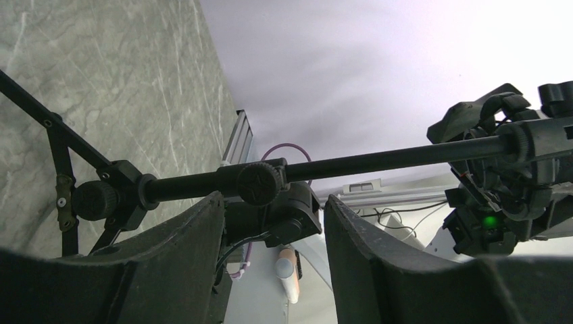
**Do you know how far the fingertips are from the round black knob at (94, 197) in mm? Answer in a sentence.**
The round black knob at (94, 197) lies roughly 109 mm from the fingertips.

